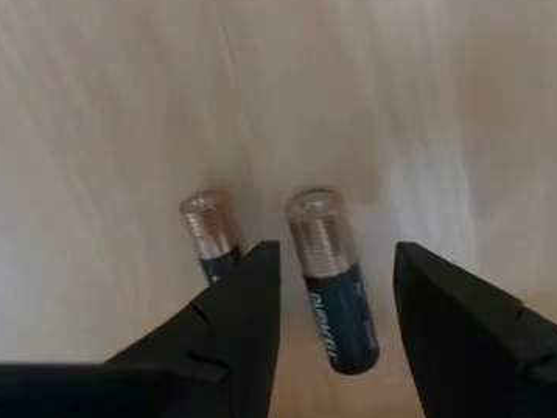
the black-and-copper battery at <316, 215>_width - 0.013 metres
the black-and-copper battery at <316, 215> z distance from camera - 0.115 metres
